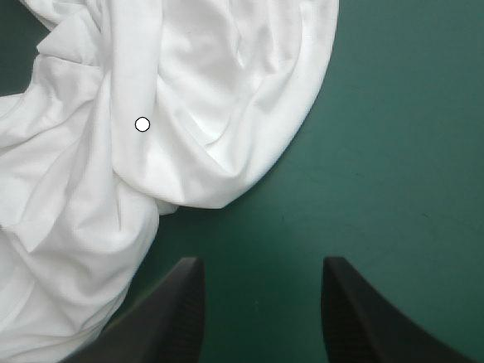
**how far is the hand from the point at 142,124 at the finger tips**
about 21 cm

